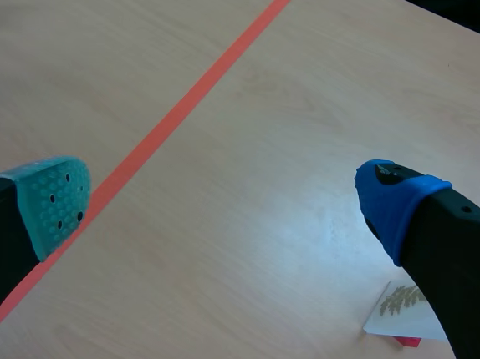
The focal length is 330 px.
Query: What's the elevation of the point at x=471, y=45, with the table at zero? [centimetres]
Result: It's 0.0 centimeters up.
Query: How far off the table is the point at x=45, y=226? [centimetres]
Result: Its height is 22.6 centimeters.
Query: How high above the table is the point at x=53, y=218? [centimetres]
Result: Its height is 22.5 centimeters.
